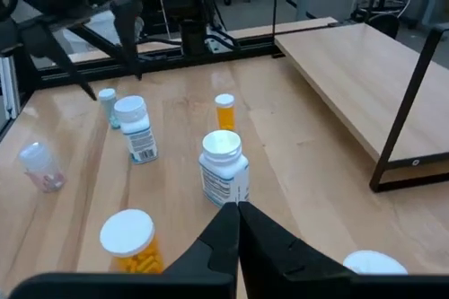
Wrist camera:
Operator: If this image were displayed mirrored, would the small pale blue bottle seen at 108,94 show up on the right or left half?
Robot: right
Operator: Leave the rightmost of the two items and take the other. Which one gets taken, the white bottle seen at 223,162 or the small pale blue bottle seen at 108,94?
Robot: the small pale blue bottle
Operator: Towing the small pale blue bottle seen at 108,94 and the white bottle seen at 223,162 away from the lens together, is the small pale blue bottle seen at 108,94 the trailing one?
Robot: no
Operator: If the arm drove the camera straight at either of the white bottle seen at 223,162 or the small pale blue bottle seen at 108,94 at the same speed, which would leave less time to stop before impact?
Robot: the white bottle
